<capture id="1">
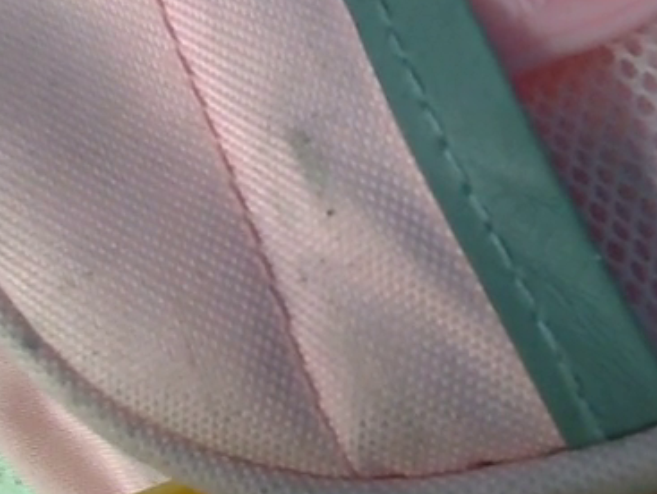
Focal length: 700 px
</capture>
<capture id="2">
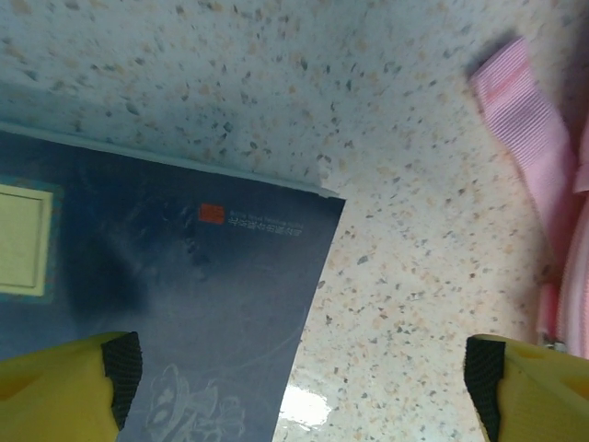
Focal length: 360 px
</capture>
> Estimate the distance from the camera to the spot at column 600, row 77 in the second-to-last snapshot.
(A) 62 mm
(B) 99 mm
A
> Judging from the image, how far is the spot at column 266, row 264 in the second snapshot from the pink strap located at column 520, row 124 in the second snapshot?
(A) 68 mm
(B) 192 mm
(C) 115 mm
C
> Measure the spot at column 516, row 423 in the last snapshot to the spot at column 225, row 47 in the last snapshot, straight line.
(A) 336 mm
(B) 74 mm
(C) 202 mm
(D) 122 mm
D
